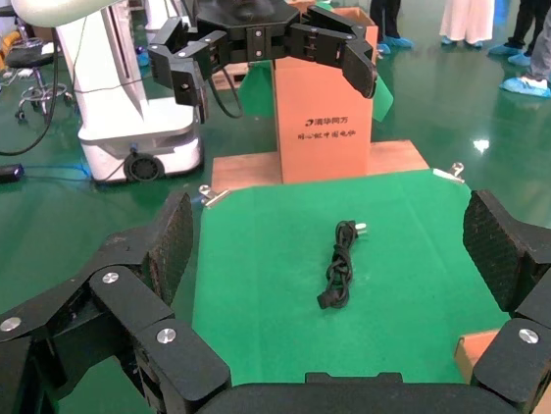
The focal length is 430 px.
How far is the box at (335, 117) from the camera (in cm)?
175.2
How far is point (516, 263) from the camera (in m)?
0.113
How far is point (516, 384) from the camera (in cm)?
7.2
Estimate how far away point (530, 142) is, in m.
2.329
